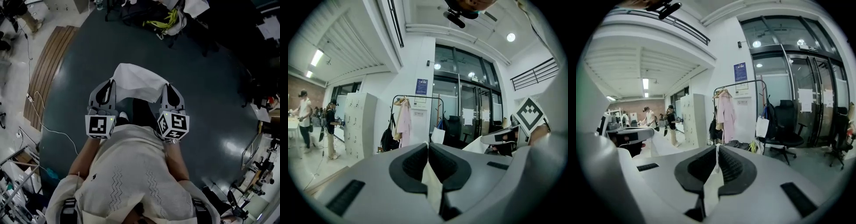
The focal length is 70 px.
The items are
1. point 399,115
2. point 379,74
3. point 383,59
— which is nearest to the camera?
point 399,115

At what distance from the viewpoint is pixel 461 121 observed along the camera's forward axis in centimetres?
200.5

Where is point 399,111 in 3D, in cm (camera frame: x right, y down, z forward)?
(-46.2, 0.7, 105.2)

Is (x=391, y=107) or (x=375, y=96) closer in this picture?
(x=391, y=107)

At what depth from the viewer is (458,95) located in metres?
2.096

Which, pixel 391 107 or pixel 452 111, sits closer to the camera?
pixel 391 107

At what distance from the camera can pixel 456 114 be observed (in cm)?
208.2

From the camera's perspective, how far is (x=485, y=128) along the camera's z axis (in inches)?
81.18

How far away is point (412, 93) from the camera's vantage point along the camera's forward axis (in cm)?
170.5

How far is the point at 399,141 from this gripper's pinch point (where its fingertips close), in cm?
120.7

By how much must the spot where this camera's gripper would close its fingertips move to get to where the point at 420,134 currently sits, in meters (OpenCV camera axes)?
(-0.184, 0.557, 1.535)

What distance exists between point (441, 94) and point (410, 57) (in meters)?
1.618

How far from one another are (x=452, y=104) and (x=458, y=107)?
207mm

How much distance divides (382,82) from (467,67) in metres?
3.451

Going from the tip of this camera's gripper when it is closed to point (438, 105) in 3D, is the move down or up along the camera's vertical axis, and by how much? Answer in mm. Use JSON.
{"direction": "up", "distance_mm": 182}

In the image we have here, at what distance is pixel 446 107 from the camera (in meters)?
2.105

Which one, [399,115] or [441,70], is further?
[441,70]

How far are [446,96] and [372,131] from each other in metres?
2.516

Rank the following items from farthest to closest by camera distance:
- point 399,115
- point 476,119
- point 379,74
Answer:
1. point 476,119
2. point 379,74
3. point 399,115

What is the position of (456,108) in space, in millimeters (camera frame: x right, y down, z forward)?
(1004, -89, 2110)

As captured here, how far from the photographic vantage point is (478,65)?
8.170ft

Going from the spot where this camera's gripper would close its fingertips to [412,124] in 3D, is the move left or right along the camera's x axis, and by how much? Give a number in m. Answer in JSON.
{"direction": "left", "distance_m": 0.399}

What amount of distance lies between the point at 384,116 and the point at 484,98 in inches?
141.04

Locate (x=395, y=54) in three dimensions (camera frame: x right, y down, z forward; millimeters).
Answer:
(-809, -1451, 1311)

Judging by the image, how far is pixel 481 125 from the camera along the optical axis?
2.041 meters

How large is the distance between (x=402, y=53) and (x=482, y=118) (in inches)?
148.25

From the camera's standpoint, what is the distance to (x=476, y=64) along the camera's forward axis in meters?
2.488
